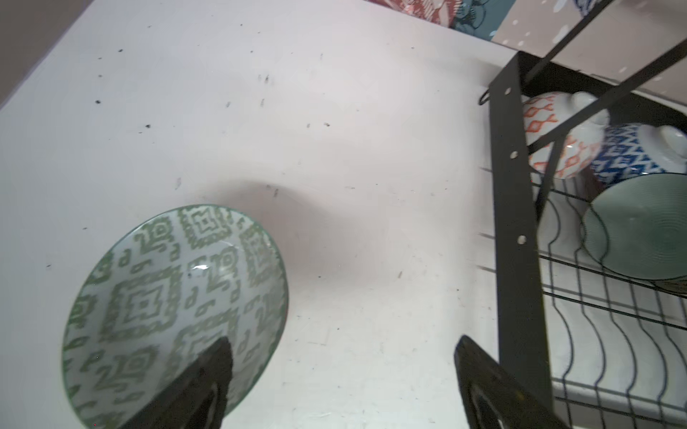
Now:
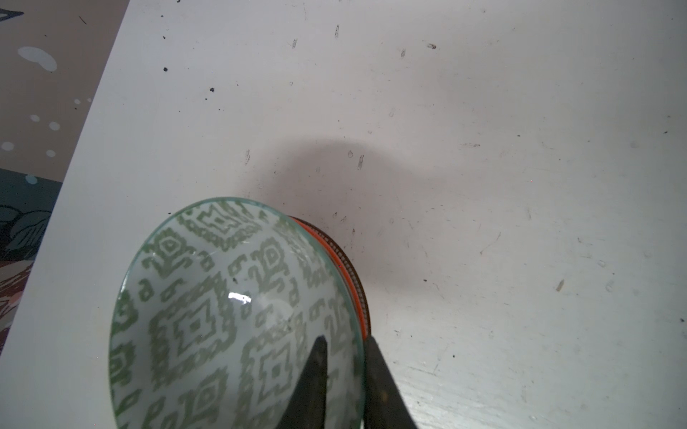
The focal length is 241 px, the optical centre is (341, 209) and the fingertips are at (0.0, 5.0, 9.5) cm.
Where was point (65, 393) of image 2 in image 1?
out of view
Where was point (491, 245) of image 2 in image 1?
[362, 251]
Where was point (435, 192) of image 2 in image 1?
[327, 217]
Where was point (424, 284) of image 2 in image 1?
[318, 279]
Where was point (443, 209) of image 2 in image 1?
[332, 228]
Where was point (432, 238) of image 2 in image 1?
[325, 247]
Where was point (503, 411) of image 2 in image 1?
[369, 363]
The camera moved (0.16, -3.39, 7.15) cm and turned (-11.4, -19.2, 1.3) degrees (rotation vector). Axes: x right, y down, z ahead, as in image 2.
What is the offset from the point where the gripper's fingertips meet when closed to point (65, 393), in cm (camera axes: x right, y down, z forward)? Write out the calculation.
Match in image 1: out of view, so can't triangulate
Depth by eye ≈ 20.0 cm
Right of the camera ≈ -23.0 cm
Down from the camera ≈ 14.3 cm
Offset = (right, down, depth) - fingertips = (-23.0, 14.3, 20.0) - (0.0, 5.0, 9.5) = (-23.0, 9.3, 10.5) cm
Between the fingers? no
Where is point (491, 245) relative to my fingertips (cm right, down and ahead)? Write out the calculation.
Match in image 1: (362, 251)
Lens distortion: small
Without the rotation = (362, 251) rotated by (11.4, 19.2, -1.3) degrees = (449, 202)
Disparity in y = 202 - 245 = -43 px
Pixels from centre = 202 - 209 = -7 px
Depth = (focal length * move down - pixels from centre * move ahead) / disparity = (241 * (-3.39) - (-7) * 7.15) / (-43) = (-816.99 - (-50.05)) / (-43) = -766.94 / (-43) = 17.8 cm
Right of the camera ≈ 11.1 cm
Down from the camera ≈ 2.5 cm
Offset = (right, down, depth) - fingertips = (11.1, 2.5, 17.8) - (0.0, 5.0, 9.5) = (11.1, -2.5, 8.3) cm
Between the fingers? no
